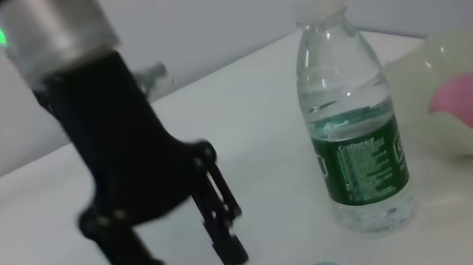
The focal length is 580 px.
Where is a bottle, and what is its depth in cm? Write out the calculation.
Position in the image: (344, 91)
Endpoints: (304, 117), (390, 96)
Size in pixels = sqrt((390 - 304)^2 + (117 - 96)^2) = 89 px
True size ≈ 5.7 cm
Distance = focal length * true size / size in pixels = 580 * 5.7 / 89 = 37.1 cm
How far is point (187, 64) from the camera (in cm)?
91.6
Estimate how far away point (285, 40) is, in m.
0.93
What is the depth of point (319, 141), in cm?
39.7
